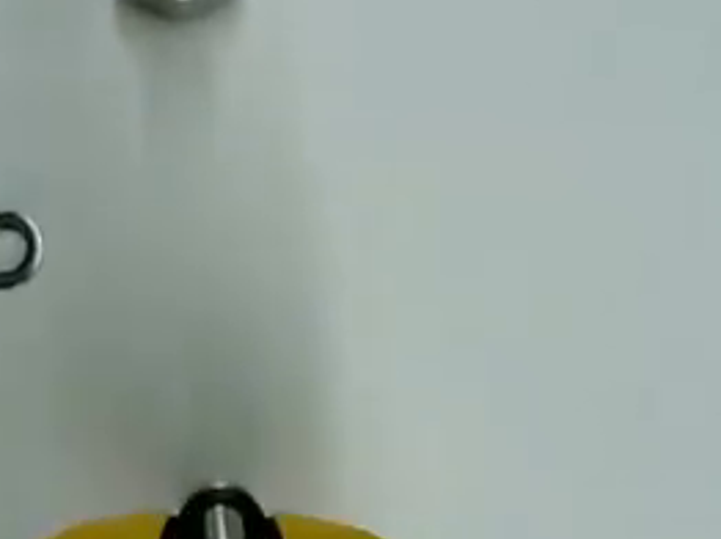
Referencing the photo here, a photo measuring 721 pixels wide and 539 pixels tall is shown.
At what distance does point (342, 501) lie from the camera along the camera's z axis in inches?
5.30

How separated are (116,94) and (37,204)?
3.6cm

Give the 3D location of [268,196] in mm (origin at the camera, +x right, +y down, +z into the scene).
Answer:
(-22, -18, 142)

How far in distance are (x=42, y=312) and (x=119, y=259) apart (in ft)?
0.07

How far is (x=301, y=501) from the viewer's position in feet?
0.43

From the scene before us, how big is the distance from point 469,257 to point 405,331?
0.03 m

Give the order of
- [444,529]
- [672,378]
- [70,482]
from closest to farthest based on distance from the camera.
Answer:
[70,482] < [444,529] < [672,378]

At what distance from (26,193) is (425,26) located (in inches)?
4.81

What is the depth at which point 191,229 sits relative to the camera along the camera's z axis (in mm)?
136

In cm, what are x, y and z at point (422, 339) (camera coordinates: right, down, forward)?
(1.6, 1.7, 14.7)

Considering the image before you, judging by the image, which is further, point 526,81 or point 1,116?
point 526,81

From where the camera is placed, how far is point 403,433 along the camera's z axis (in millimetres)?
141

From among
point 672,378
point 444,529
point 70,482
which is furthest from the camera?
point 672,378

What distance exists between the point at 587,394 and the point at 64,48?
17.4cm

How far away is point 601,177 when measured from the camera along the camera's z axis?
17.1 centimetres

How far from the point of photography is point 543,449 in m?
0.15

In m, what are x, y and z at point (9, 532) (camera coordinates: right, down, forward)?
(-0.080, 0.065, 0.112)

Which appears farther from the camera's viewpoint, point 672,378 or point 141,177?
point 672,378

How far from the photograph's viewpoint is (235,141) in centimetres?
14.3

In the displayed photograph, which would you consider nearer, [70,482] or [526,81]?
[70,482]

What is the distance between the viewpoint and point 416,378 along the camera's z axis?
0.14 meters

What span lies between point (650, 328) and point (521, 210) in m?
0.06

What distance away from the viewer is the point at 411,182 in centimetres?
15.3
